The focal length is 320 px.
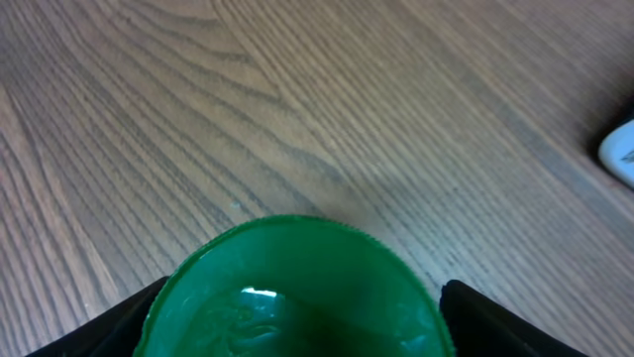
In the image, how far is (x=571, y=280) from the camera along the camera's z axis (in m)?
0.14

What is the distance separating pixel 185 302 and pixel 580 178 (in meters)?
0.18

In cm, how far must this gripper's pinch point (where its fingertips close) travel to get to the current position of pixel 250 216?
7.1

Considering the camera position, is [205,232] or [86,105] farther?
[86,105]

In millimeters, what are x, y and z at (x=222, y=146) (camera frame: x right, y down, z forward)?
(-48, -16, 166)

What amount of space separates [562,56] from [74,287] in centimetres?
27.4

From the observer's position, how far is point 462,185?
0.15 m

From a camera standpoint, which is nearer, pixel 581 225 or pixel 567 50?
pixel 581 225

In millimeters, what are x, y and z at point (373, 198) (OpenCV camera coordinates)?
(29, 10, 156)

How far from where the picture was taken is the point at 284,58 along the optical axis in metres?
0.18

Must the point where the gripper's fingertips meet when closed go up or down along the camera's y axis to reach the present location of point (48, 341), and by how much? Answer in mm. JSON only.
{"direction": "down", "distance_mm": 41}

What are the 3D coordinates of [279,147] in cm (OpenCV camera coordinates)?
(-1.8, -1.5, 16.5)

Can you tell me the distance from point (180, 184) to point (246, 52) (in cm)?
8.1

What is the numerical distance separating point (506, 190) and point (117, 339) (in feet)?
0.53

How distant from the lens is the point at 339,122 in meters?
0.17

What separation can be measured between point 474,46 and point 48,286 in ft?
0.82

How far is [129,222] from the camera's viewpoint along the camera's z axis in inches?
6.27

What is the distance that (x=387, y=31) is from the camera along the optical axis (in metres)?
0.18

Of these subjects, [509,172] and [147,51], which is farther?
[147,51]

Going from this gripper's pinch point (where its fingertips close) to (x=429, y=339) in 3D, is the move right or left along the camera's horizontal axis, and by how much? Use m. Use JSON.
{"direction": "right", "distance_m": 0.023}

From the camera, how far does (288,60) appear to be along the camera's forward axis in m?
0.18

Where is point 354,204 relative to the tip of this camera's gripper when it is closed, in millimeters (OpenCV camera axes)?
(19, -22, 61)

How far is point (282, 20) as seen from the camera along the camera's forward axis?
18.4 cm

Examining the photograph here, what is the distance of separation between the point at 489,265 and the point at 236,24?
0.602 ft

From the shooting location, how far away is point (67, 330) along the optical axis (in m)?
0.15
